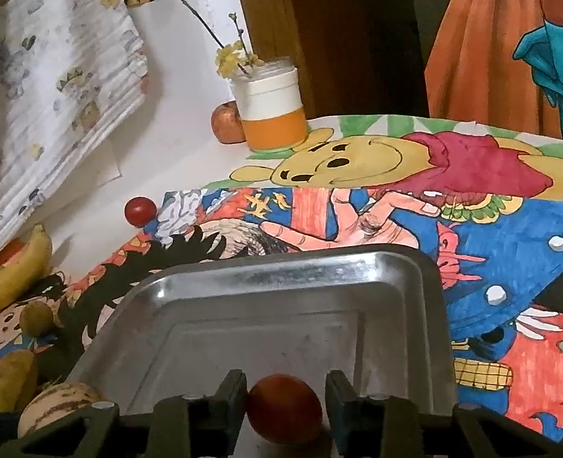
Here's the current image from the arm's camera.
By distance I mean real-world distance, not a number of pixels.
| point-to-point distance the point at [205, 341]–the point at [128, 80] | 36.6 cm |
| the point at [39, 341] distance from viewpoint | 26.3 cm |
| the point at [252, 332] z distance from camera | 22.4 cm |
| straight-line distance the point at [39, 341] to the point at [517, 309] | 32.0 cm |
